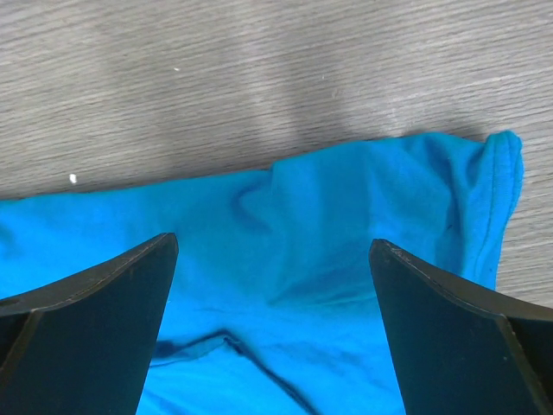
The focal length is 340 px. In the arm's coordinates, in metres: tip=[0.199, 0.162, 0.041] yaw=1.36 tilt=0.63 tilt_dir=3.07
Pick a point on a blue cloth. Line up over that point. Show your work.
Blue cloth: at (273, 272)
Where the gripper would land: (275, 236)
Error right in the picture ~ 0.000 m
Error up in the picture ~ -0.017 m
Picture right, in the arm's axes = (cos(yaw), sin(yaw)) = (cos(1.36), sin(1.36)) = (0.209, 0.978)
Picture up, in the arm's axes = (-sin(yaw), cos(yaw)) = (-0.978, 0.209)
Move = error right * picture right + error up * picture up = 0.000 * (0.209, 0.978) + (-0.017) * (-0.978, 0.209) = (0.017, -0.004) m
Target = tip + move = (0.199, 0.162) + (0.017, -0.004) = (0.216, 0.158) m
Distance to move = sqrt(0.017**2 + (-0.004)**2) = 0.017 m
Lined up already (within 0.02 m)? 0.017 < 0.02, so yes
